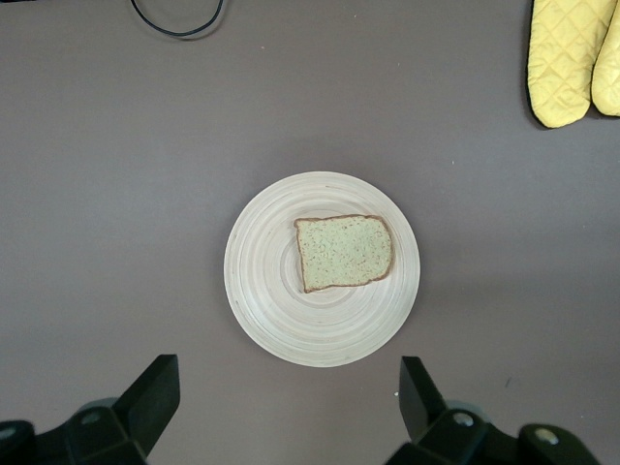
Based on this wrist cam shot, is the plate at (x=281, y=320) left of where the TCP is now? yes
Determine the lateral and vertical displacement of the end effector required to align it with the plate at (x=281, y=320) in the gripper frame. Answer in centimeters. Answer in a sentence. The gripper should go 4.1 cm left and 10.9 cm down.
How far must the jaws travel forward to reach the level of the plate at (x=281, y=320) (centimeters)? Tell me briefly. Estimated 42.8 cm.
